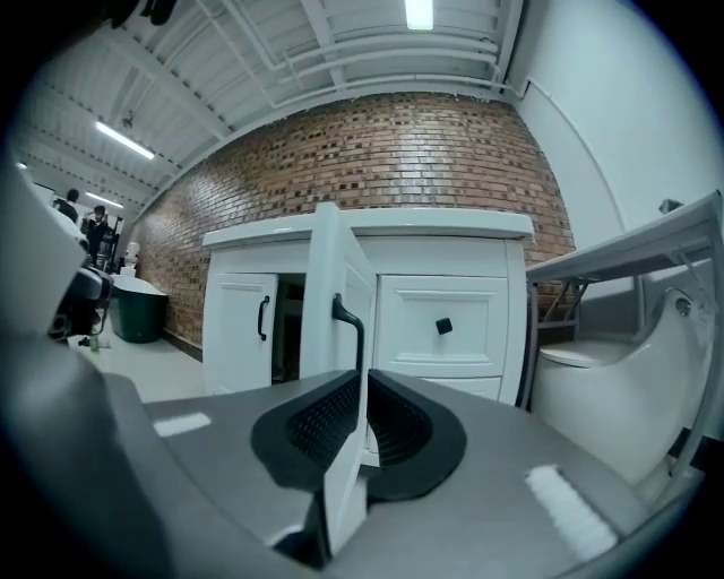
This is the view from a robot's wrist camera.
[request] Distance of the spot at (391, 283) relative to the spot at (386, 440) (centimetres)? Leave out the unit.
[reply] 30.0
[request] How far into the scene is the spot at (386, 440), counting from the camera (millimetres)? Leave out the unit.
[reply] 77
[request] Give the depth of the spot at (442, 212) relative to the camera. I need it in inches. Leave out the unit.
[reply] 12.7
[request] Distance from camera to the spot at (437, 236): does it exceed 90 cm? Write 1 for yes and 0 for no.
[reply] 0
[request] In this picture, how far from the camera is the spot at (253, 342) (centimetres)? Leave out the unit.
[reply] 42.4
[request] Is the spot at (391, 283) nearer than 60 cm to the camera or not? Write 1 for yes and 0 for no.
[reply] 1
